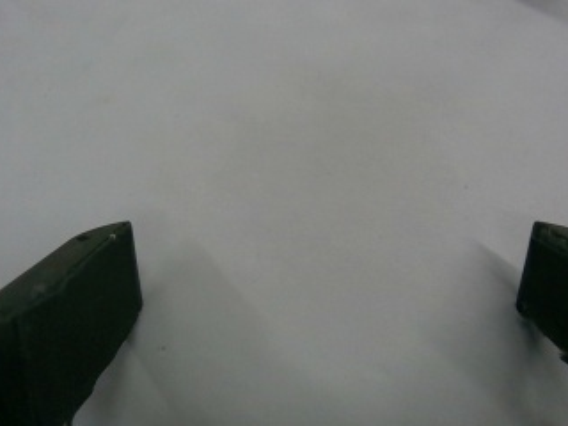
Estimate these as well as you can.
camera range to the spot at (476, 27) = 14 centimetres
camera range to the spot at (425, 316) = 9 centimetres
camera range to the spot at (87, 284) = 7 centimetres
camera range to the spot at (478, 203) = 11 centimetres
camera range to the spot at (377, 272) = 10 centimetres
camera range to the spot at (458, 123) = 12 centimetres
